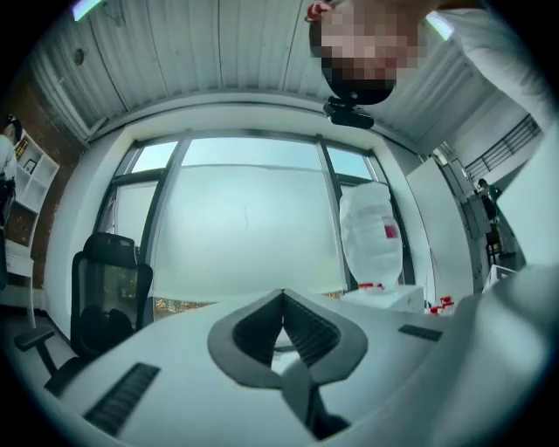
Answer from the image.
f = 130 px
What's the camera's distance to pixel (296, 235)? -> ~109.4 centimetres
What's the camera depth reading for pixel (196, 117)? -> ~113.8 centimetres
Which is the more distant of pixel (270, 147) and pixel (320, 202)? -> Pixel (270, 147)
